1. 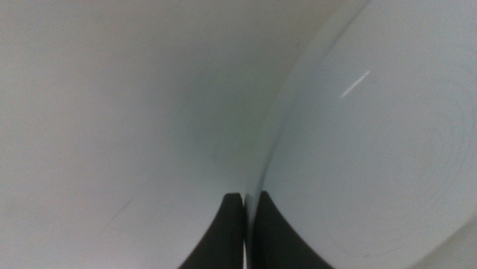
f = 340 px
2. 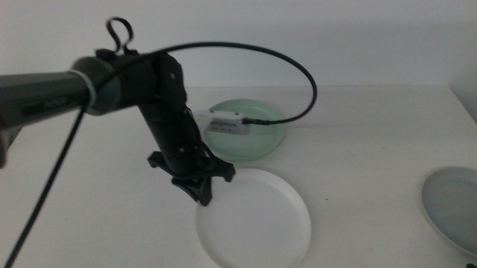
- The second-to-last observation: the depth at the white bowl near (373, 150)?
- 13.7 cm.
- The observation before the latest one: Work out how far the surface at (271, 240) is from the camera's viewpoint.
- 8.9 cm.
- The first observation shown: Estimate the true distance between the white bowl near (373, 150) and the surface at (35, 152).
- 13.4 cm.
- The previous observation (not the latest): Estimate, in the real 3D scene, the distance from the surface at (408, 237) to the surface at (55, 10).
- 18.9 cm.
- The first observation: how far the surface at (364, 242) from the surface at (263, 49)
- 10.2 cm.
